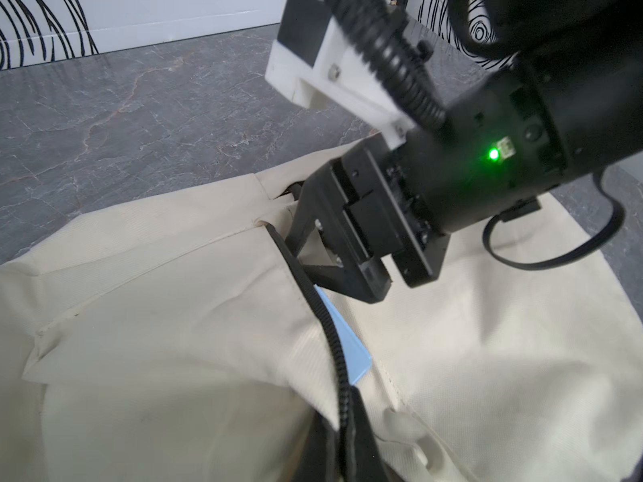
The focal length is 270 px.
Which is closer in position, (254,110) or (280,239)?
(280,239)

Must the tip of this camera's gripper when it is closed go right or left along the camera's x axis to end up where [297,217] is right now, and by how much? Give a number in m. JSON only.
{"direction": "left", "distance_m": 0.019}

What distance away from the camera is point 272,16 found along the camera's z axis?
1.663ft

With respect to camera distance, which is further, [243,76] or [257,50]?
[257,50]

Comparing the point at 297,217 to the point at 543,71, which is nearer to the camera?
the point at 543,71

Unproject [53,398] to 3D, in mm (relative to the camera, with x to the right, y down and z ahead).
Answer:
(-156, 87, 169)

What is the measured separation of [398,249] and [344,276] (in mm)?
37

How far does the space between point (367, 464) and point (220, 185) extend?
25.2 cm

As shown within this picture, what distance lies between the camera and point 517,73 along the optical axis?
0.322 ft

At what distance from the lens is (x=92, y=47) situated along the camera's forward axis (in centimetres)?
41.3

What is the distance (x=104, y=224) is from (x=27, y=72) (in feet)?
0.913

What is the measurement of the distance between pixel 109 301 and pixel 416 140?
222mm

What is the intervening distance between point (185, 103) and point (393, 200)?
0.354m

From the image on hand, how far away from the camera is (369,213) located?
11.6 centimetres

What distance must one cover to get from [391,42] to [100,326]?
22.5cm

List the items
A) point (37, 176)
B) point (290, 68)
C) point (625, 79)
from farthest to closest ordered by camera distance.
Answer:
point (37, 176) → point (290, 68) → point (625, 79)

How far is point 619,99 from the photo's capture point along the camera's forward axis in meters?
0.080

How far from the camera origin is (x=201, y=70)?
397 millimetres

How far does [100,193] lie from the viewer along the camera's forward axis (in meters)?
0.280

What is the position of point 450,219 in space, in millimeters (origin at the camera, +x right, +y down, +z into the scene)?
(60, -9, 121)

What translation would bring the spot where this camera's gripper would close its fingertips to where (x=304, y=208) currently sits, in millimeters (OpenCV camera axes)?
(-15, -67, 45)

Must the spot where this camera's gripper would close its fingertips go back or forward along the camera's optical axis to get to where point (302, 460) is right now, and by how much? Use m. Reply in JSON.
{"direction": "back", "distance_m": 0.032}

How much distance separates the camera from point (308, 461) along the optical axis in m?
0.062

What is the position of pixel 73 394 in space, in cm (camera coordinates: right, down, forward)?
(-14.6, 8.5, 17.0)

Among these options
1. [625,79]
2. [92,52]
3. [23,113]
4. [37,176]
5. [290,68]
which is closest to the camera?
[625,79]

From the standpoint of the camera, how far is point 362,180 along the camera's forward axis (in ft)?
0.369

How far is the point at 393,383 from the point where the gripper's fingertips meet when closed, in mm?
103
